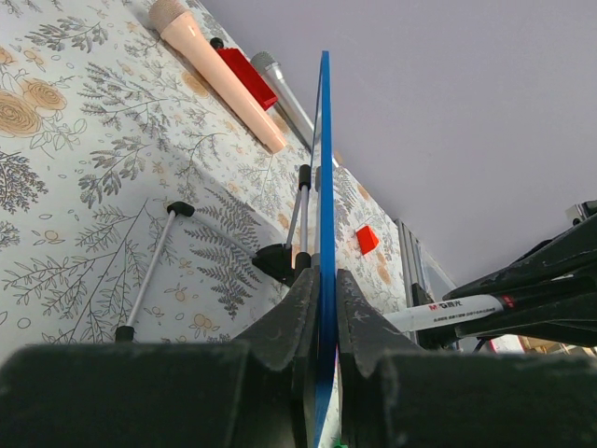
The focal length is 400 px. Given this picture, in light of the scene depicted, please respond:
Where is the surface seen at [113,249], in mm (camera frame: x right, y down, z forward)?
(-132, 18, 298)

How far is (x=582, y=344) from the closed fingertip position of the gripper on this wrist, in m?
0.14

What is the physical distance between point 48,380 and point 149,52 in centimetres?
52.1

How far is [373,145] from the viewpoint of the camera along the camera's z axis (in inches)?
32.38

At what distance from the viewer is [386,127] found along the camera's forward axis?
2.619ft

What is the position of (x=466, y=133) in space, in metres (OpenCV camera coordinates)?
(0.340, -0.184, 0.783)

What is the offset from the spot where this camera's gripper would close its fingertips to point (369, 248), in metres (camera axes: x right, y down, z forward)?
(0.105, 0.020, 0.491)

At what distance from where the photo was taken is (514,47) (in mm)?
687

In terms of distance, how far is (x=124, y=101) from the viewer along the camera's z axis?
40.0 cm

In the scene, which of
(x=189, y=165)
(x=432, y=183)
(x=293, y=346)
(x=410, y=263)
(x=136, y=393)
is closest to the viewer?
(x=136, y=393)

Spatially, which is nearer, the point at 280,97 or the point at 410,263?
the point at 280,97

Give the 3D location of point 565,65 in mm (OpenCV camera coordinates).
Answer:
(487, -289, 688)

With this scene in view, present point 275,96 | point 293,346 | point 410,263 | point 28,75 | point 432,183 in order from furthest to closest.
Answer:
point 432,183, point 410,263, point 275,96, point 28,75, point 293,346

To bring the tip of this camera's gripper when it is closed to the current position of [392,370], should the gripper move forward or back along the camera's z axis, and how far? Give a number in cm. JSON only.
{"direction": "back", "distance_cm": 11.5}

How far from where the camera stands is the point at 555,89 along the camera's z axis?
0.71 meters

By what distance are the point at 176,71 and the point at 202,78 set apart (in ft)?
0.16

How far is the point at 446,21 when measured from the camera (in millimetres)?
684

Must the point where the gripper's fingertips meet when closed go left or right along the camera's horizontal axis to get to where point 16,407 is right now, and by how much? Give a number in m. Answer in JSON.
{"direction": "left", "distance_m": 0.033}

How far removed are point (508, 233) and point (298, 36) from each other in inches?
24.85

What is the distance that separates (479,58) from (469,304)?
0.69 meters

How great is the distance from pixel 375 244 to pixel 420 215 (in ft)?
0.98

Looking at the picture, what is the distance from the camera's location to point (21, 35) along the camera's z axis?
34.7cm

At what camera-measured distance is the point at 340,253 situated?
0.58 metres

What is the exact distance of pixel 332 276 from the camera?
0.14 m

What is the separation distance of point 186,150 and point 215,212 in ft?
0.25

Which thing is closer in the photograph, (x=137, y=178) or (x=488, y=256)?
(x=137, y=178)

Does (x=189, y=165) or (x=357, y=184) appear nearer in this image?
(x=189, y=165)
